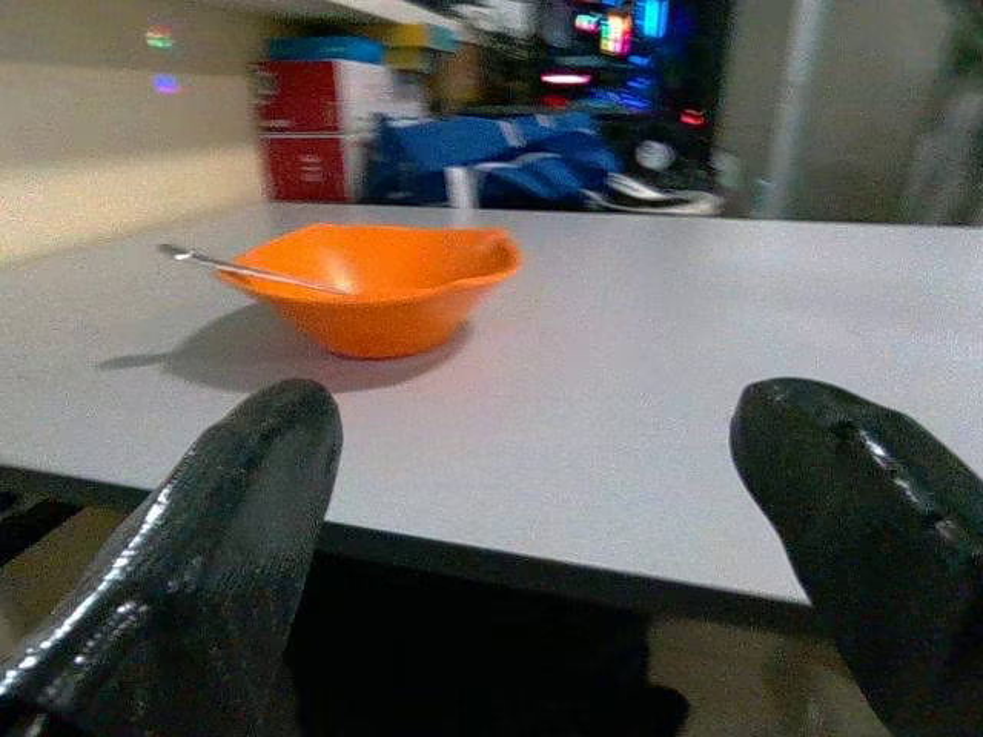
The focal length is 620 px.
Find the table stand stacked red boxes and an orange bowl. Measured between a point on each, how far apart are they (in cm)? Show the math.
Table stand stacked red boxes: pixel (318, 145), depth ~ 95.5 cm
Orange bowl: pixel (384, 283), depth ~ 45.8 cm
Difference in the image plane ~ 33.1 cm
Depth difference = 95.5 - 45.8 = 49.7 cm
Total distance = sqrt(difference in the image plane**2 + depth difference**2) = sqrt(33.1**2 + 49.7**2) = 59.7 cm
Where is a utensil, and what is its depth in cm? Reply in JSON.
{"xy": [231, 267], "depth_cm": 37.0}
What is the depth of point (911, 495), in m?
0.065
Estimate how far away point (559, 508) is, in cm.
24.8
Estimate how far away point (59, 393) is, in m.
0.348
